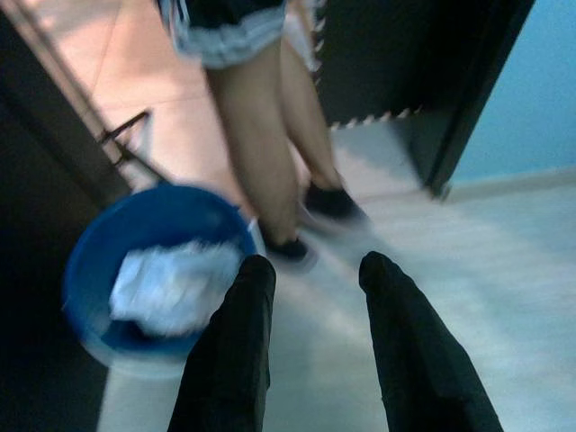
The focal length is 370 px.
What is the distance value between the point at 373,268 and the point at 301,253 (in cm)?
71.9

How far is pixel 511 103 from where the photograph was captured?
66.0 cm

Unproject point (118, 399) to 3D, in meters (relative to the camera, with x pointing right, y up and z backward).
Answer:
(-0.346, -0.369, -0.733)

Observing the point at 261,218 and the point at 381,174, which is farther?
the point at 381,174

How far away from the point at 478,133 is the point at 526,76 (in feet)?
0.45

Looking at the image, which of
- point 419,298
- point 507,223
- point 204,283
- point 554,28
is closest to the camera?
point 419,298

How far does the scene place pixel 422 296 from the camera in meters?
0.08

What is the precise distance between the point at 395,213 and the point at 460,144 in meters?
0.23

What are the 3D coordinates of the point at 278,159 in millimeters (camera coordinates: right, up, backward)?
(-19, 89, -585)

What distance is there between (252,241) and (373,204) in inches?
16.69

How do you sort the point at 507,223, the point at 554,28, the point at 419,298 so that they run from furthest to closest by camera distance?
the point at 507,223 → the point at 554,28 → the point at 419,298

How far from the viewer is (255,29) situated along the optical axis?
1.325 ft

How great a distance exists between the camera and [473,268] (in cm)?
82.0

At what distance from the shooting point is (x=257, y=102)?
1.649 feet

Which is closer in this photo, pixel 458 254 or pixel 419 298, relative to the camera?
pixel 419 298

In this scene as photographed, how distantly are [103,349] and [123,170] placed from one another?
1.986 ft

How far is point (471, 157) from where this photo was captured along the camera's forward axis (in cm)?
79.0

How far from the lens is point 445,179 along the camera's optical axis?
2.782ft

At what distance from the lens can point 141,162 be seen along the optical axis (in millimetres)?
983

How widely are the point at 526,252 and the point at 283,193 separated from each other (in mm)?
599

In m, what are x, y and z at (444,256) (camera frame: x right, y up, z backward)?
(0.353, -0.093, -0.840)

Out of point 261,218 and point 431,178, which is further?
point 431,178

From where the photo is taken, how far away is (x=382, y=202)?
3.036 feet
